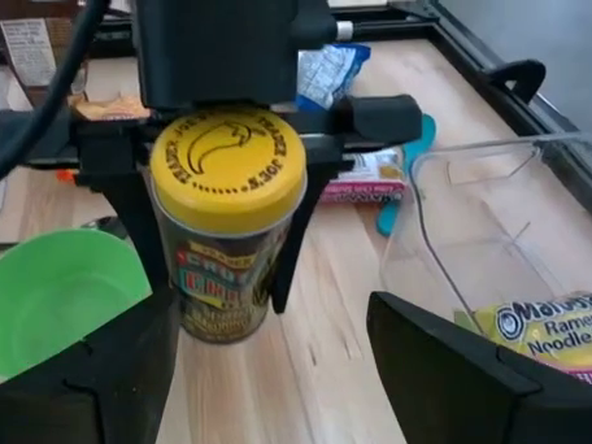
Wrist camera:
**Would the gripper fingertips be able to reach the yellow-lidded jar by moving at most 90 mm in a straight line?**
yes

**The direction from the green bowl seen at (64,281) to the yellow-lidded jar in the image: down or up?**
up

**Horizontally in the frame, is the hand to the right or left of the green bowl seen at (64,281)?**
right

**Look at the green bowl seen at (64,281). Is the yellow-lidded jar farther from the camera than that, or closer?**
closer

